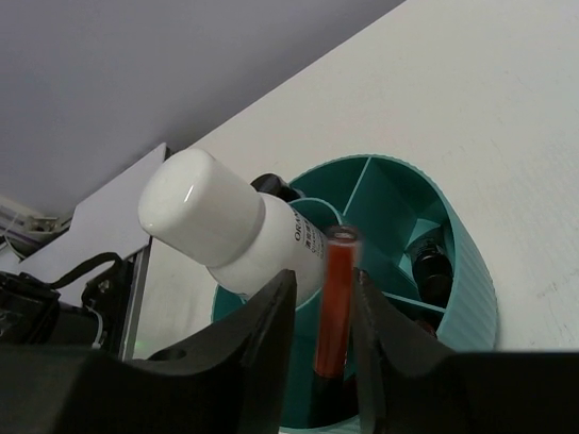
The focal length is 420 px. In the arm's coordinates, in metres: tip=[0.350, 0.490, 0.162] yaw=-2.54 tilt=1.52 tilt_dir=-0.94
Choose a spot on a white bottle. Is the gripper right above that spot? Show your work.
White bottle: at (229, 228)
Spot straight below the gripper: (336, 290)
Error right in the image ≈ -0.022 m
Error up in the image ≈ 0.014 m
Image right, in the arm's axes = (cos(yaw), sin(yaw)) = (cos(-2.54), sin(-2.54)) = (-0.824, -0.566)
Image up, in the arm's axes = (-sin(yaw), cos(yaw)) = (0.566, -0.824)
Move = error right × image right + error up × image up = -0.022 × (-0.824, -0.566) + 0.014 × (0.566, -0.824) = (0.026, 0.001) m
New position = tip + move = (0.350, 0.490) + (0.026, 0.001) = (0.376, 0.491) m
Length of the move = √(0.026² + 0.001²) = 0.026 m
Lined up (within 0.02 m)? 0.026 ≥ 0.02, so no
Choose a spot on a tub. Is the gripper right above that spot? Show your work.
Tub: at (468, 281)
Spot straight below the gripper: (336, 290)
Error right in the image ≈ 0.040 m
Error up in the image ≈ 0.014 m
Image right, in the arm's axes = (cos(yaw), sin(yaw)) = (cos(-2.54), sin(-2.54)) = (-0.824, -0.566)
Image up, in the arm's axes = (-sin(yaw), cos(yaw)) = (0.566, -0.824)
Move = error right × image right + error up × image up = 0.040 × (-0.824, -0.566) + 0.014 × (0.566, -0.824) = (-0.025, -0.034) m
New position = tip + move = (0.350, 0.490) + (-0.025, -0.034) = (0.325, 0.456) m
Length of the move = √((-0.025)² + (-0.034)²) = 0.042 m
Lined up (within 0.02 m)? 0.042 ≥ 0.02, so no
